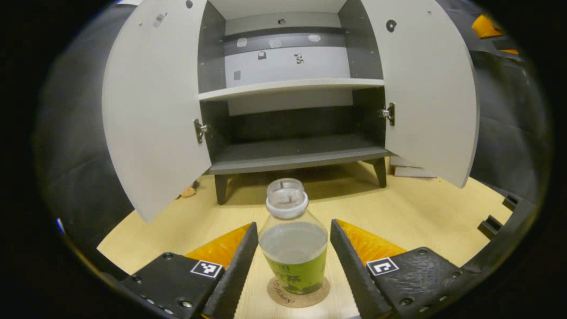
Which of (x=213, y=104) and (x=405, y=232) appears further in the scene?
(x=213, y=104)

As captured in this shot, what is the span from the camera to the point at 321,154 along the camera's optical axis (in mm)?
398

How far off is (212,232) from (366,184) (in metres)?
0.440

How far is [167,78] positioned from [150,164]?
0.544 ft

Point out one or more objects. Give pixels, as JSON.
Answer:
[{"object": "coaster", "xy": [299, 301]}]

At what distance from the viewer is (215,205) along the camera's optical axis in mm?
443

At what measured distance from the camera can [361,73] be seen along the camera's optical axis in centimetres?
45.0

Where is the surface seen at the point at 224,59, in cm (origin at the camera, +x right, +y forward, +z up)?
(-23.3, 51.5, 42.3)

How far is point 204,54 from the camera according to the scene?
1.134ft

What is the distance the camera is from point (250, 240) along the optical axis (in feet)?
0.393

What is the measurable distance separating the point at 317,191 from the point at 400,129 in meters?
0.286

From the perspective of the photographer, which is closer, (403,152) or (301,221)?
(301,221)

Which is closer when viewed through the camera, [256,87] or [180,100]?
[180,100]

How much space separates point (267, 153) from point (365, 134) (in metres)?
0.310

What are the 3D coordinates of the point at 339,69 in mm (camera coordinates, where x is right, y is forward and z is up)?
(209, 540, 391)

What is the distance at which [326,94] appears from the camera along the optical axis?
55.4 cm

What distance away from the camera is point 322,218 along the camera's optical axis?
35.6 centimetres

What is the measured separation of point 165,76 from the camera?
0.206 m
